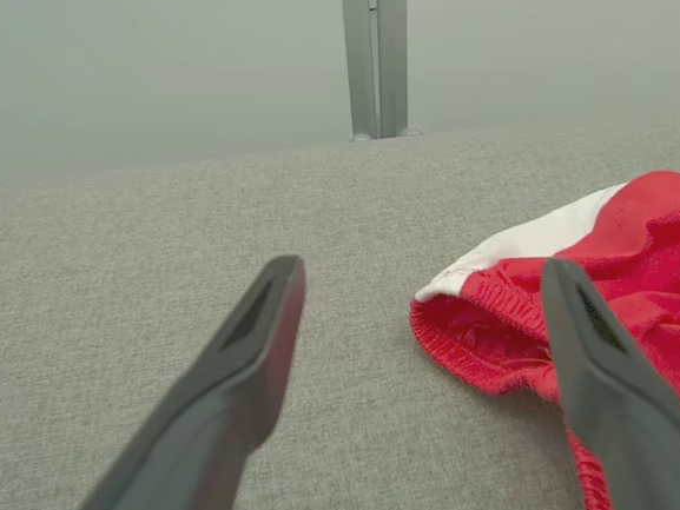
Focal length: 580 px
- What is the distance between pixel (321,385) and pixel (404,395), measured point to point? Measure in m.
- 0.034 m.
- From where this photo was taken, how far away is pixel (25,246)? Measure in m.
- 0.345 m.
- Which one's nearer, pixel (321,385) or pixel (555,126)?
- Pixel (321,385).
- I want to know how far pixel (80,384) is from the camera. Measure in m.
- 0.248 m.
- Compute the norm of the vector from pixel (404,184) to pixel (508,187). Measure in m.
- 0.066 m.
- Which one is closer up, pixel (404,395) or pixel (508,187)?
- Pixel (404,395).
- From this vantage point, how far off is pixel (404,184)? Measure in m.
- 0.367 m.
